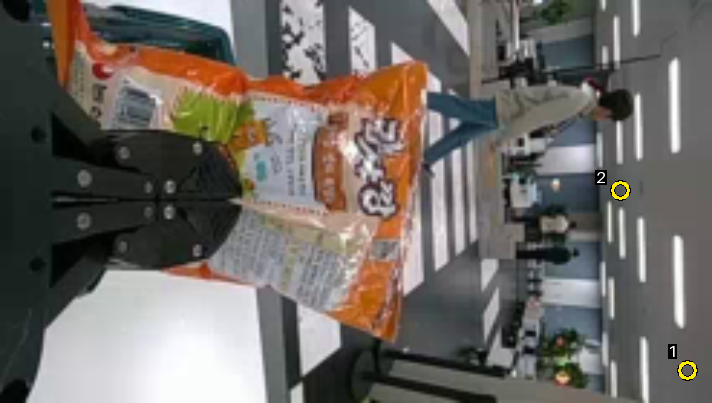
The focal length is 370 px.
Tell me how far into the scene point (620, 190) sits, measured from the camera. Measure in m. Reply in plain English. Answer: That's 9.16 metres.
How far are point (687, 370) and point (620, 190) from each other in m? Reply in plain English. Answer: That's roughly 5.58 metres.
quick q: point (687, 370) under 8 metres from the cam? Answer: yes
